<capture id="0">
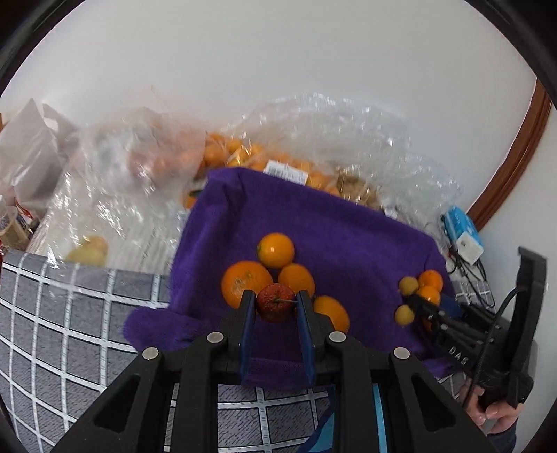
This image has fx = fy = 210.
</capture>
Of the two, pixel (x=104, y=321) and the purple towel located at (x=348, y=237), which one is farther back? The purple towel located at (x=348, y=237).
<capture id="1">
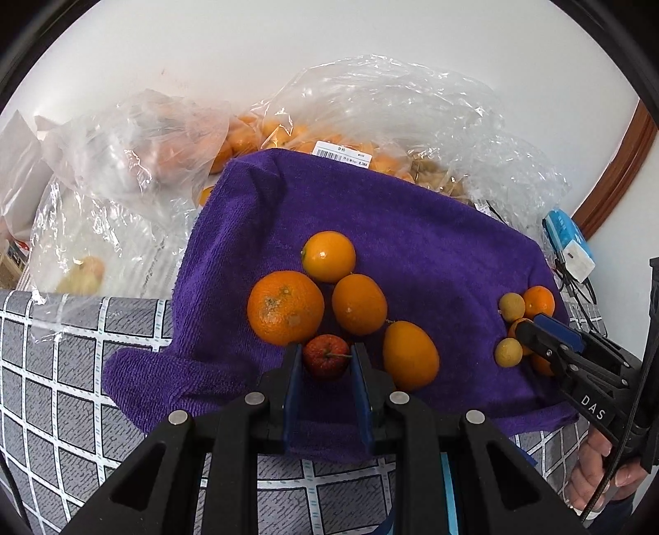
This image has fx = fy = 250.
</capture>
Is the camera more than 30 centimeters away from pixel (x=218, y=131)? No.
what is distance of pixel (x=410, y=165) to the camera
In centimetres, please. 25.8 centimeters.
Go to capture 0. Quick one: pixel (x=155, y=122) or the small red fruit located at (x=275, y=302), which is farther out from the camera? Pixel (x=155, y=122).
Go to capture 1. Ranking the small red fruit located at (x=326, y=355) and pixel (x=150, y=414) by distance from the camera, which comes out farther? The small red fruit located at (x=326, y=355).
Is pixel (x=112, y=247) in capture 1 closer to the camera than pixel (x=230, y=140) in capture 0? Yes.
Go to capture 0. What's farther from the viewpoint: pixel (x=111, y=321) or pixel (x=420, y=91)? Pixel (x=420, y=91).
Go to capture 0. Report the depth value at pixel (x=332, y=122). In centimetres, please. 28.2 centimeters.
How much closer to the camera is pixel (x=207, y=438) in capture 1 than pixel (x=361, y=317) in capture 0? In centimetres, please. 13.6 centimeters.
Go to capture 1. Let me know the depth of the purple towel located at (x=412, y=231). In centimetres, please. 22.5 centimeters.
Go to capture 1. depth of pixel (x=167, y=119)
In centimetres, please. 15.8 centimeters.
